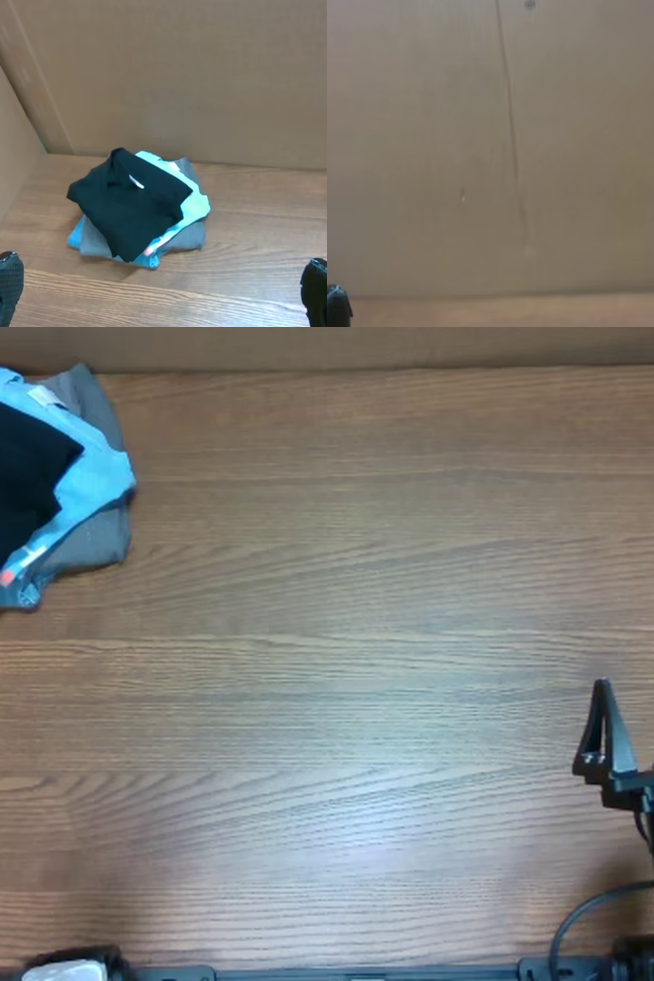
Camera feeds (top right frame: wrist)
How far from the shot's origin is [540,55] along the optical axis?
56.1 cm

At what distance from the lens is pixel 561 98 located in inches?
22.41

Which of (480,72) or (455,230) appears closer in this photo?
(480,72)

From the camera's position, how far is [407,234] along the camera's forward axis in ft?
2.287

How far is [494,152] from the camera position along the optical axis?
2.022 ft

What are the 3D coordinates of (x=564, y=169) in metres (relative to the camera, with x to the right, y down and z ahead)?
(0.124, 0.010, 0.598)

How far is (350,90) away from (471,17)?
24.5cm

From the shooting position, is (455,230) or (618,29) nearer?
(618,29)

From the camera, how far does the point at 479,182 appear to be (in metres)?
0.636

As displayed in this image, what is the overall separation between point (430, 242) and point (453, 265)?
0.202 feet

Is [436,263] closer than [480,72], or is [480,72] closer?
[480,72]

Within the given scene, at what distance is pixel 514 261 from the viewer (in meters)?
0.661

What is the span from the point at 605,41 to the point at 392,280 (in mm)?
586

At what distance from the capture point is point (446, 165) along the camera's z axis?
25.26 inches

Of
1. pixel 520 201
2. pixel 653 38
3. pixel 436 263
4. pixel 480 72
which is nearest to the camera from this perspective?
pixel 653 38

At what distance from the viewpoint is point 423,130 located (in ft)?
2.082

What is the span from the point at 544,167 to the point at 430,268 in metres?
0.299

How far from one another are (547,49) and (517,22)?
6.2cm

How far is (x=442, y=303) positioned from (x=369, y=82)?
0.423 m

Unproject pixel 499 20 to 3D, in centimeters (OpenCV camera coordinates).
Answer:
(1.5, -21.8, 56.1)

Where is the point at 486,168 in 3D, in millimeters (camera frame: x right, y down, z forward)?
(-4, 8, 626)

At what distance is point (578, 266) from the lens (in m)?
0.637

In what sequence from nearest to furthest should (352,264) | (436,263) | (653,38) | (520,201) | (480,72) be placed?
(653,38), (480,72), (520,201), (436,263), (352,264)
